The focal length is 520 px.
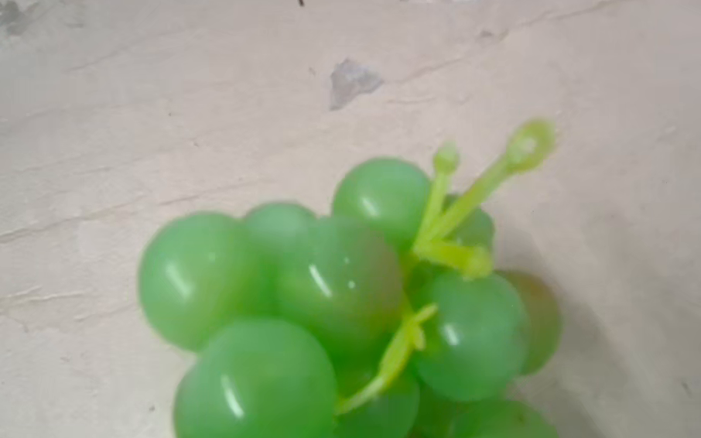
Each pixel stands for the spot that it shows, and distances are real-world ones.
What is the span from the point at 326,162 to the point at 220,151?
0.114ft

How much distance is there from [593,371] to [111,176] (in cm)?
14.7

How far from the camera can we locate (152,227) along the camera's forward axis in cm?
15.4

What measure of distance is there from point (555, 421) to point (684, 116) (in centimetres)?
8.1

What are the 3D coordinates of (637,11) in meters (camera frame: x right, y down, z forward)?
(0.081, -0.054, 0.155)

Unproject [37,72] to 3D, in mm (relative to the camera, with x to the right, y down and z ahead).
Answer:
(-115, -49, 200)

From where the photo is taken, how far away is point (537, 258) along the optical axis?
0.412 ft

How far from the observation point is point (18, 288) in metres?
0.154

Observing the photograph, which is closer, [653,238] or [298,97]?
[653,238]

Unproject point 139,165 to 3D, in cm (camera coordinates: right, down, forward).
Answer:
(-6.6, -1.5, 16.7)

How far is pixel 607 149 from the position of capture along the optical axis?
136mm

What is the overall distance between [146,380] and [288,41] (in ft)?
0.358

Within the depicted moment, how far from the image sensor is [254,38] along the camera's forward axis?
7.21 inches

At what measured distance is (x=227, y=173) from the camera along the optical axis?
6.22 inches

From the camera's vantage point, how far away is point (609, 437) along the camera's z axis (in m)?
0.104

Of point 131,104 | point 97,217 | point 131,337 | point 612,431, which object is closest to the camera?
point 612,431

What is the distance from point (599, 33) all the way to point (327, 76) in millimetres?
78

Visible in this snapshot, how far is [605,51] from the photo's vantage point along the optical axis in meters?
0.151

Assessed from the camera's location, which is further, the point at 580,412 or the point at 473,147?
the point at 473,147

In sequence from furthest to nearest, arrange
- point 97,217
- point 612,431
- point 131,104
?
point 131,104
point 97,217
point 612,431

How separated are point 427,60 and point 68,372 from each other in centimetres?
13.1

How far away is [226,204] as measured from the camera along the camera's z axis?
15.2cm

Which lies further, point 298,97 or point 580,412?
point 298,97
